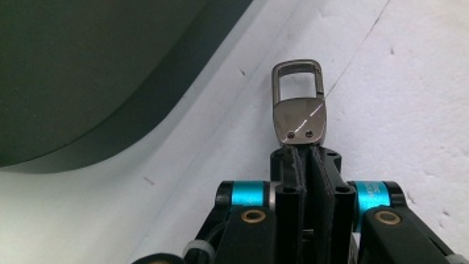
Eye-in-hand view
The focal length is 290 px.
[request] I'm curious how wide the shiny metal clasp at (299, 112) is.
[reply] 1.8 centimeters
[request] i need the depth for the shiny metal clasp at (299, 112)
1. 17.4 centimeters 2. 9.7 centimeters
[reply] 2
